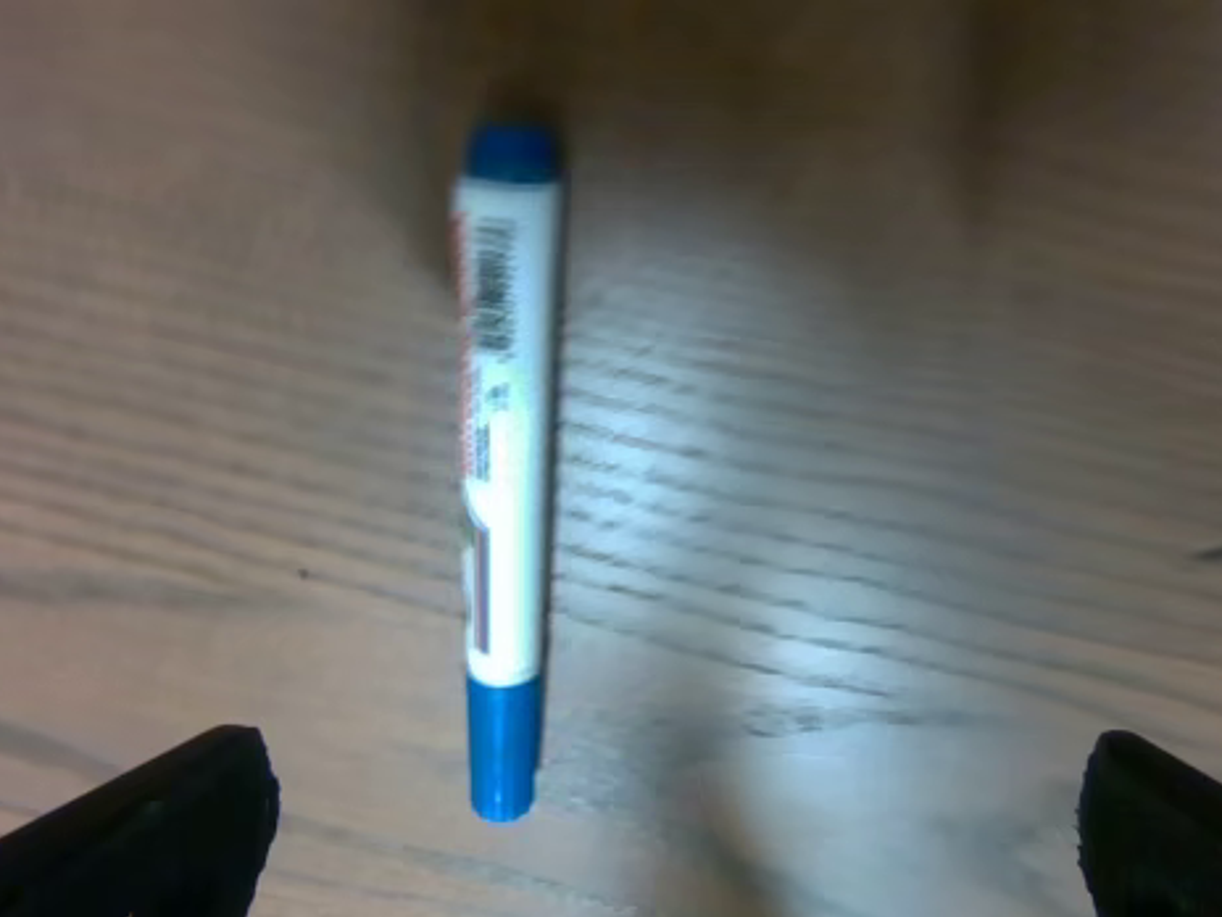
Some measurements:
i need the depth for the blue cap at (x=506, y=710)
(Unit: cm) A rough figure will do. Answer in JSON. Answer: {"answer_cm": 17}
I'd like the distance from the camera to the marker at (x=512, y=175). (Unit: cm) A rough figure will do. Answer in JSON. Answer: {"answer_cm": 13}
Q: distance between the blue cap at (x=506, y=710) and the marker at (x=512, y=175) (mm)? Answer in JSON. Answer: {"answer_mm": 99}
